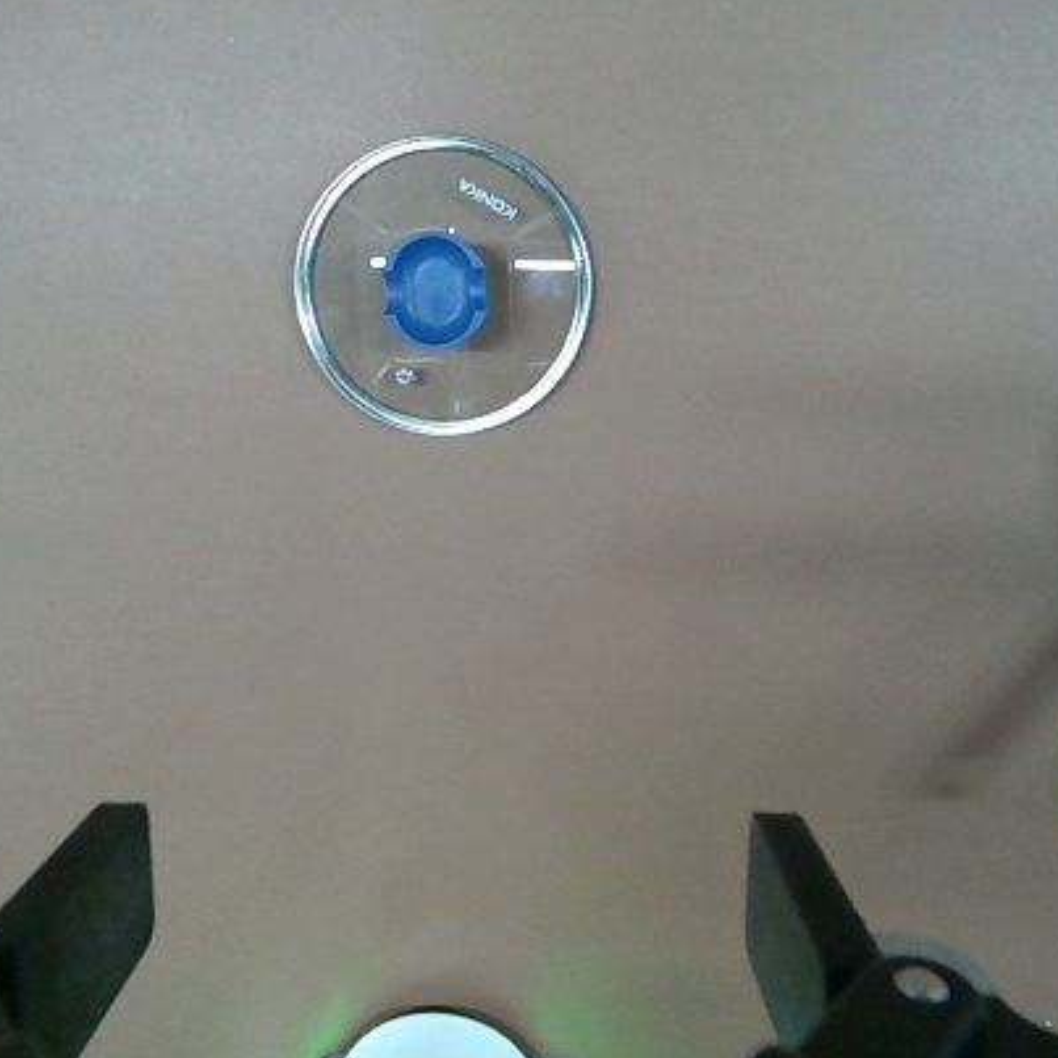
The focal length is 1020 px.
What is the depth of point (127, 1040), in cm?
72.0
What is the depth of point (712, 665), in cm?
64.3
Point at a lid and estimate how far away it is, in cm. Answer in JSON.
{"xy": [444, 287], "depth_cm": 54.0}
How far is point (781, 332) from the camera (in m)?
0.597
